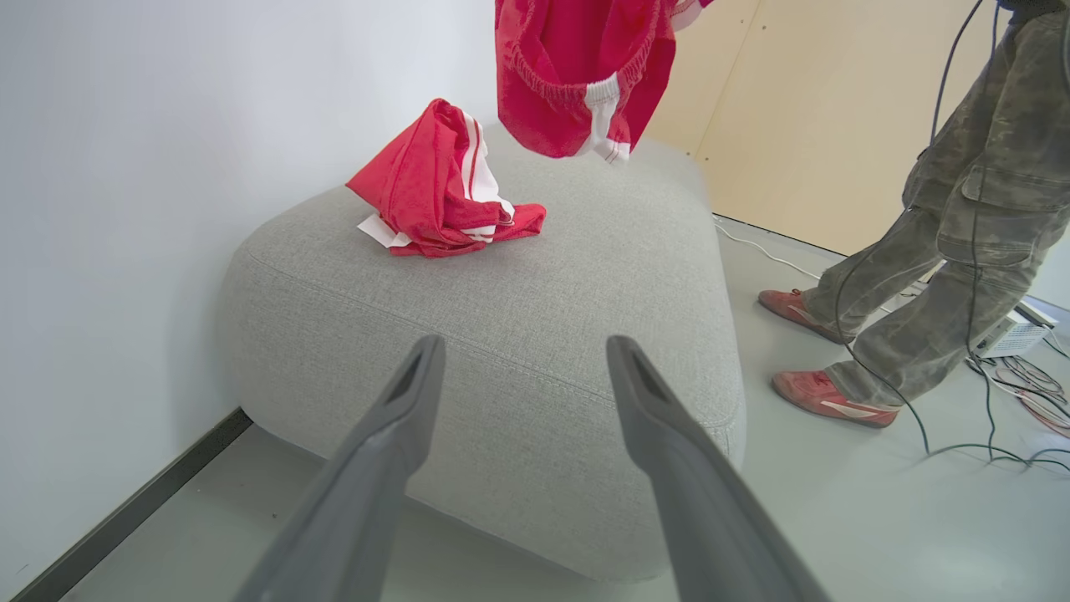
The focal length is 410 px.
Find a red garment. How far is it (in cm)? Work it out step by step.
Pixel: (429, 185)
Edges: (389, 144), (485, 245)
Apparent size = √((485 − 389)² + (245 − 144)²) = 139 px
Real size ≈ 12.6 cm
Distance = focal length × real size ÷ apparent size = 410 × 12.6 ÷ 139 = 37.2 cm
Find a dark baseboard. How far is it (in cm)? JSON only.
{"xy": [90, 546], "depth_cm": 40.3}
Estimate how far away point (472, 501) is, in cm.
40.2
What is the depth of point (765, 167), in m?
1.658
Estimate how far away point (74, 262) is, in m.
0.317
